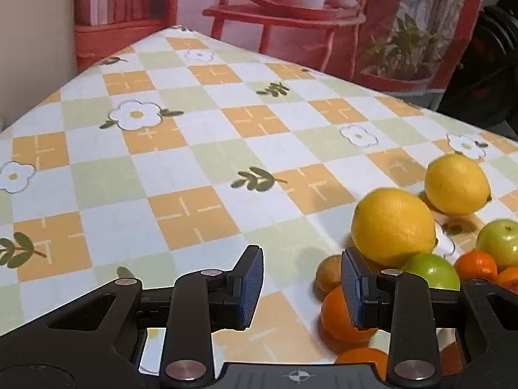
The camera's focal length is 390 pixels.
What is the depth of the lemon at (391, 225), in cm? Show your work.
Real size ≈ 6.0 cm
Endpoints: (354, 244), (428, 207)
Apparent size = sqrt((428 - 354)^2 + (244 - 207)^2) = 83 px
Distance from the camera = focal length * real size / apparent size = 390 * 6.0 / 83 = 28.2 cm
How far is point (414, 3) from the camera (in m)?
1.08
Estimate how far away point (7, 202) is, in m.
0.24
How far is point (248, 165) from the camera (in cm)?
35.1
